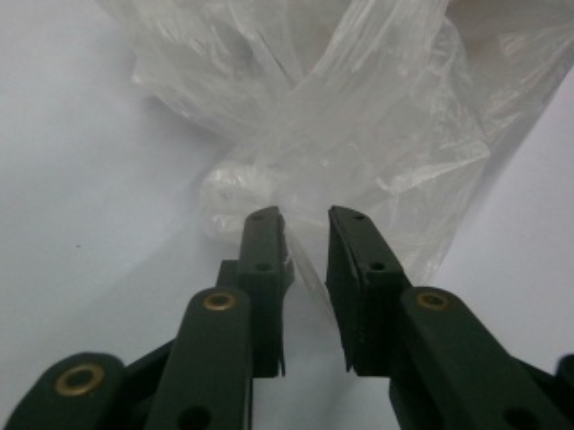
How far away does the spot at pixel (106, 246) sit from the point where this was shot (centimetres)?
11.9 centimetres

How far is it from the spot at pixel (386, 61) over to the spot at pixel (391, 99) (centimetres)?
1.5 centimetres

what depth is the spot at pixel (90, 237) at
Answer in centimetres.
11.9 centimetres

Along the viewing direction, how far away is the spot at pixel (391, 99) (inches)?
5.8 inches

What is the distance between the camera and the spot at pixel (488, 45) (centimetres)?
21.6 centimetres

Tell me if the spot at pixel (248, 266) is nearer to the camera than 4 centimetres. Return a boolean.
false

